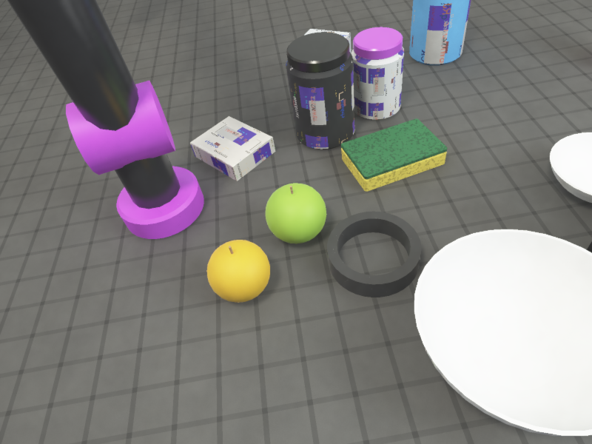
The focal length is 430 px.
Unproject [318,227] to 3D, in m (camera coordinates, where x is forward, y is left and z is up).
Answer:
(0.469, -0.025, -0.006)

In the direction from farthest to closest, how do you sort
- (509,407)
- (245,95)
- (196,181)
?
(245,95) > (196,181) > (509,407)

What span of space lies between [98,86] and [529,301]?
17.41 inches

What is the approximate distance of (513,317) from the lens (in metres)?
0.401

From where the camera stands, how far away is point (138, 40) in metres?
0.931

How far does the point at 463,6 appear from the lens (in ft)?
2.118

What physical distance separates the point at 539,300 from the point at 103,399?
0.417 metres

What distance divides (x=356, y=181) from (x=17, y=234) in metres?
0.450

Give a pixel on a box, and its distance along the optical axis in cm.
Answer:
(233, 147), 59.1 cm

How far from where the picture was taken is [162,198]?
0.512 meters

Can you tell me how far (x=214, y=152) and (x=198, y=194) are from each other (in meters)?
0.080

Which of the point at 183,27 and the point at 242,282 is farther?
the point at 183,27

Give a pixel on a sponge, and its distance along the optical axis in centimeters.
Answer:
(393,154), 54.0 centimeters

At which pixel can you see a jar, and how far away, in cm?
(321, 89), 52.9 cm

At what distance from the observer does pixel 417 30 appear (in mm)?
688

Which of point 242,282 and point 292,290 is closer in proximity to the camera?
point 242,282

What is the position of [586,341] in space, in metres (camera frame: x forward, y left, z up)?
(0.367, -0.247, -0.102)

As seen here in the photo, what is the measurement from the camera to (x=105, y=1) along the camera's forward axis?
1120 mm

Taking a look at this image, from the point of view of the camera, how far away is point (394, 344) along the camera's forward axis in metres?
0.403

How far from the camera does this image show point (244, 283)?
1.365 feet
